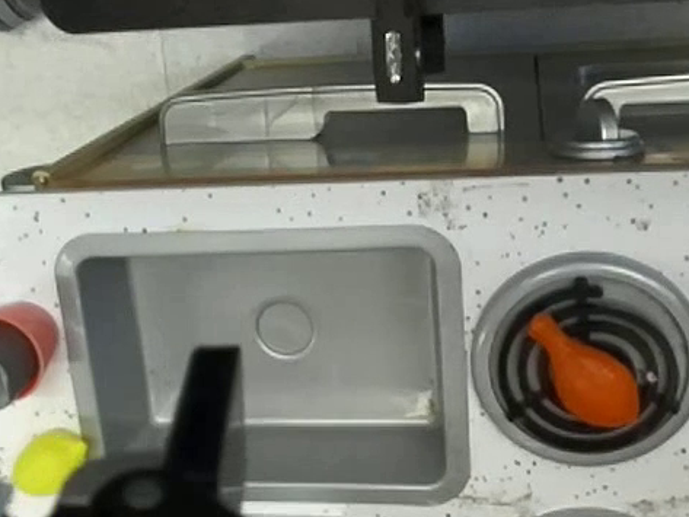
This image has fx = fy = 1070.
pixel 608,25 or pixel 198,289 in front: pixel 198,289
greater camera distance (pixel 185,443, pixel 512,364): pixel 512,364
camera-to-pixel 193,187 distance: 64.3 cm
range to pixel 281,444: 72.5 cm
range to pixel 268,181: 64.2 cm
